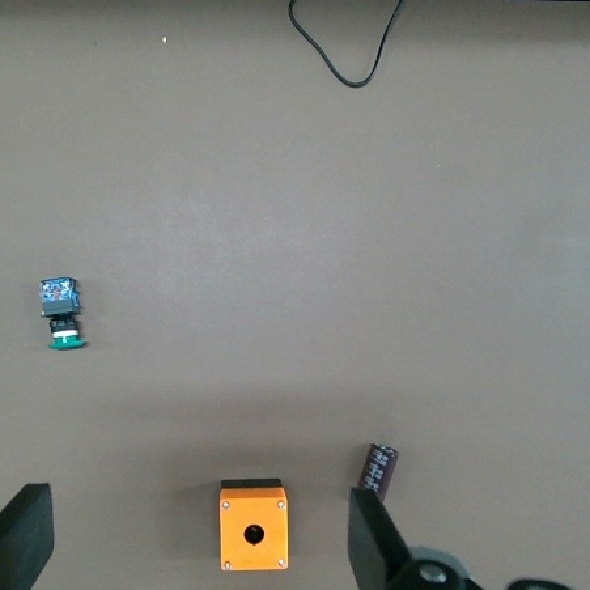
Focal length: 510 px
Operator: Quick check: width of the orange box at pixel (251, 504) in inches?
Robot: 2.8 inches
Operator: Depth estimate for the orange box at pixel (251, 504), please. Report lengths in inches.
Robot: 21.2 inches
